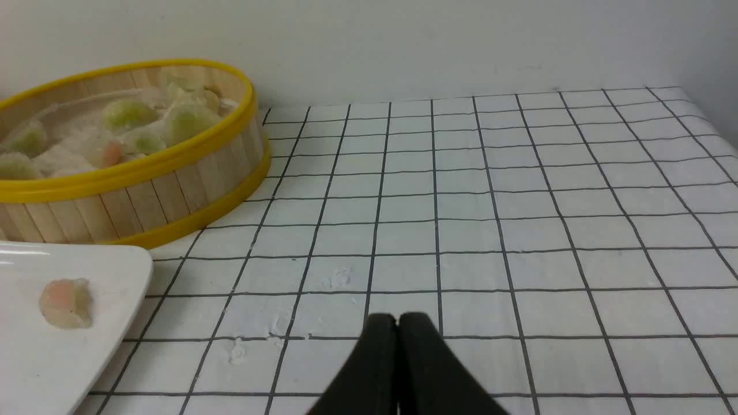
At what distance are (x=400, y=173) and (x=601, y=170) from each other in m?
0.17

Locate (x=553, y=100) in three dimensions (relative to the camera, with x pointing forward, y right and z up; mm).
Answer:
(589, 195, 131)

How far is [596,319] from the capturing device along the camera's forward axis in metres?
0.32

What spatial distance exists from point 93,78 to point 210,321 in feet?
1.18

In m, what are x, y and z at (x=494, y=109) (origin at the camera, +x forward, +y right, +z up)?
(0.581, 0.127, 0.119)

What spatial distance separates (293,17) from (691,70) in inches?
17.31

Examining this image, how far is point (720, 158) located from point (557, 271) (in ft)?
0.72

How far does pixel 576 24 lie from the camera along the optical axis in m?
0.56

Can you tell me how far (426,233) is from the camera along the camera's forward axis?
40.2 centimetres

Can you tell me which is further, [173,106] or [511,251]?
[173,106]

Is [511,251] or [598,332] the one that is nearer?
[598,332]

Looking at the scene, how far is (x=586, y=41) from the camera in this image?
0.57 meters

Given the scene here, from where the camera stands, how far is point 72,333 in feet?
1.11

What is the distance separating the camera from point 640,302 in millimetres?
324

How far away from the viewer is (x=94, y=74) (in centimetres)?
55.5

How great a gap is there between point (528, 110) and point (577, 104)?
5.3 cm

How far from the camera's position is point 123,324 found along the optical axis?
31.9 centimetres

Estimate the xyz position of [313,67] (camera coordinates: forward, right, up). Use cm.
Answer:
(59.9, -7.6, 17.2)

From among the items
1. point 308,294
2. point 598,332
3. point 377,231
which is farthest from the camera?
point 377,231

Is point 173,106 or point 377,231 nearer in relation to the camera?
point 377,231

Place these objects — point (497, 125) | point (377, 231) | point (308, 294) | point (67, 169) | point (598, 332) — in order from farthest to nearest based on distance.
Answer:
point (497, 125) > point (67, 169) > point (377, 231) > point (308, 294) > point (598, 332)

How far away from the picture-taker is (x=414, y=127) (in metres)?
0.56

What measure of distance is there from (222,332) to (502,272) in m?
0.19
